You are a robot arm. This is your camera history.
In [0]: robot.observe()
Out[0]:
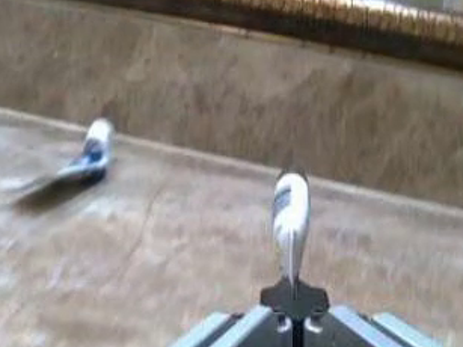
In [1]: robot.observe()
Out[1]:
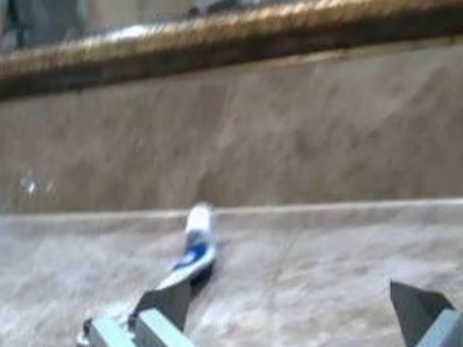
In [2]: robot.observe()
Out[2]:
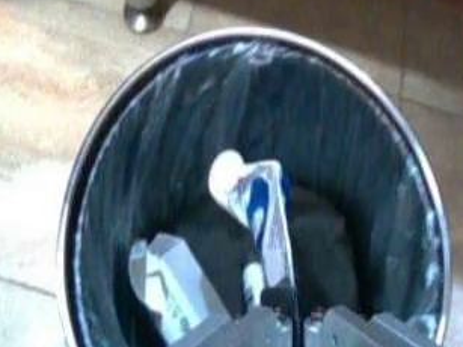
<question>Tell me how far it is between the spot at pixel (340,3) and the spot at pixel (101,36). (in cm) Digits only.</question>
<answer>35</answer>
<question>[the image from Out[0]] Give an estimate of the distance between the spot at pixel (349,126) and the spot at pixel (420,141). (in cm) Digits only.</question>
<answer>9</answer>
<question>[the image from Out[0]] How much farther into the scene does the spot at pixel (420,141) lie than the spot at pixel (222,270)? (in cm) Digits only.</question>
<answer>18</answer>
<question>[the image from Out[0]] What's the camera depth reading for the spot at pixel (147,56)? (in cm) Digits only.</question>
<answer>66</answer>
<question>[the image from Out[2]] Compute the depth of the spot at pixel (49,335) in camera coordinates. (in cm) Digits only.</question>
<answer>57</answer>
